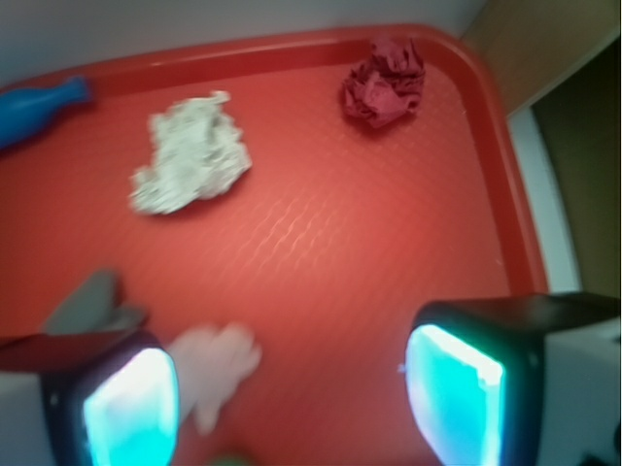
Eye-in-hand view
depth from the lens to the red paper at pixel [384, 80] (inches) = 8.3
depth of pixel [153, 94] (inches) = 8.8
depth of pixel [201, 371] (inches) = 7.3
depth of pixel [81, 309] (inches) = 7.4
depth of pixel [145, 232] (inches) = 8.2
